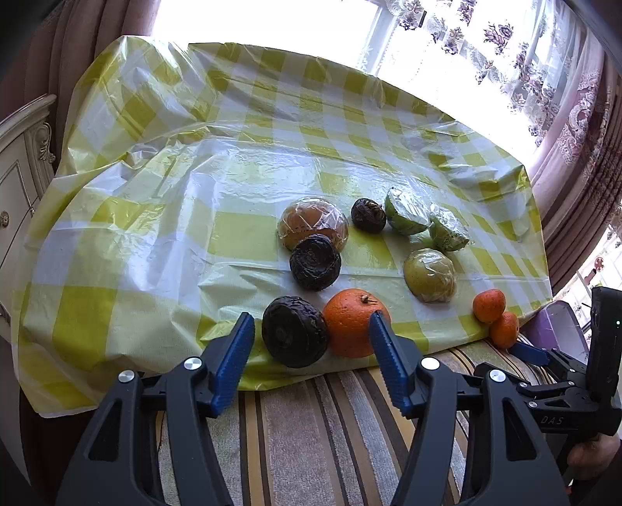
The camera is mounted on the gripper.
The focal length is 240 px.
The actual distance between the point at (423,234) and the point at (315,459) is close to twenty-seven centimetres.
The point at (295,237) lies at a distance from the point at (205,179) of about twelve centimetres.
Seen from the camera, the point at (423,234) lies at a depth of twenty-eight centimetres.
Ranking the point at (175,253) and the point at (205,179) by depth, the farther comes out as the point at (205,179).
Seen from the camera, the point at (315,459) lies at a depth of nine centimetres.
